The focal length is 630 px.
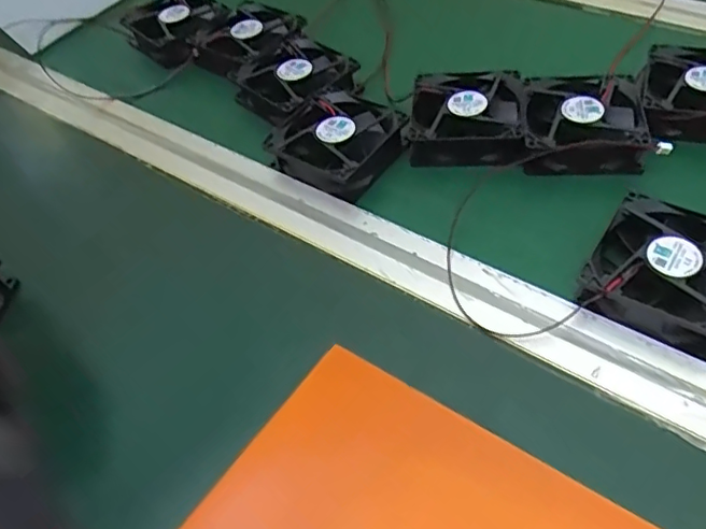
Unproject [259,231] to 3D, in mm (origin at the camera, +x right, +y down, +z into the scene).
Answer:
(-87, -31, 596)

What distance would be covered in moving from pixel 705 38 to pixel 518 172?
212 millimetres

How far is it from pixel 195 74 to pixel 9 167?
22.6 centimetres

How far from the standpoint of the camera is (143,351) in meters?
0.579

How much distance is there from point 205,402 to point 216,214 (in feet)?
0.740

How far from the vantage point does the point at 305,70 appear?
511mm

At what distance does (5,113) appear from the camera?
587 millimetres

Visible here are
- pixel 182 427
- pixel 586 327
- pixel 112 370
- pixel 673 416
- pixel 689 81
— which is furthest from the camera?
pixel 182 427

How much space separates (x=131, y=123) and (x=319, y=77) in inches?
7.21

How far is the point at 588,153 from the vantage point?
41.3 centimetres

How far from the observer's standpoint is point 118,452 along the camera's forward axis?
0.633 metres

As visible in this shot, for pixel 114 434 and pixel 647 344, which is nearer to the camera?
pixel 647 344

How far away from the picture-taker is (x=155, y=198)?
0.515 meters

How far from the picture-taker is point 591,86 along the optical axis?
0.457 m

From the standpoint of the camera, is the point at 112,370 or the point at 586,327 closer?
the point at 586,327

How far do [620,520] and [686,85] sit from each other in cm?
31.0

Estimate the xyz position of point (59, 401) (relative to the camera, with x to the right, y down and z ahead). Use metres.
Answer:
(-0.250, 0.117, 0.548)

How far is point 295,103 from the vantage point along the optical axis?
47.6 centimetres

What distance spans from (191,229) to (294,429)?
0.284m

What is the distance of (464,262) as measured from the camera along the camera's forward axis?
384 millimetres

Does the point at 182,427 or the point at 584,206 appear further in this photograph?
the point at 182,427

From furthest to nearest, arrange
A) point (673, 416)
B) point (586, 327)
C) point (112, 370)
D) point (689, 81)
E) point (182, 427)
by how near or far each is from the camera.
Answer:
point (182, 427), point (112, 370), point (689, 81), point (586, 327), point (673, 416)

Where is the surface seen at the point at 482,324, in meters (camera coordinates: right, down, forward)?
(0.074, 0.034, 0.354)
